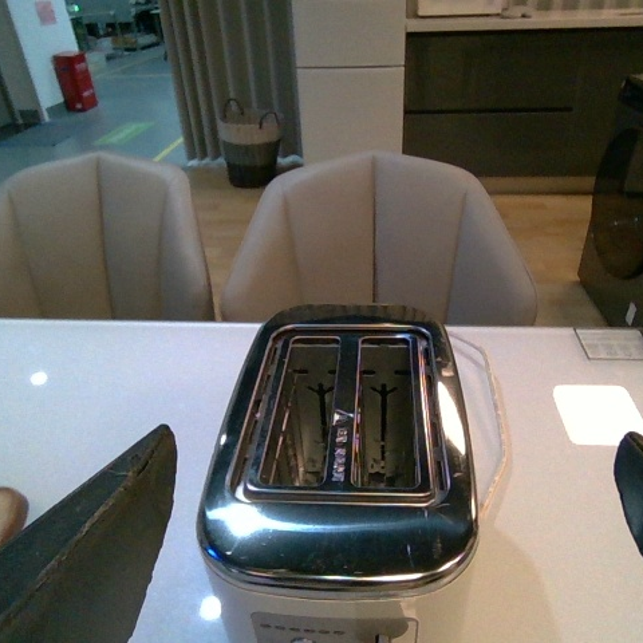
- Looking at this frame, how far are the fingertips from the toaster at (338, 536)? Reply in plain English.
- Right now, the toaster at (338, 536) is 18.4 cm from the gripper tips.
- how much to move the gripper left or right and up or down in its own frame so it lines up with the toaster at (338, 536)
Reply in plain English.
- The alignment correction needed for the toaster at (338, 536) in the gripper's own frame is 1.5 cm left and 15.3 cm down.
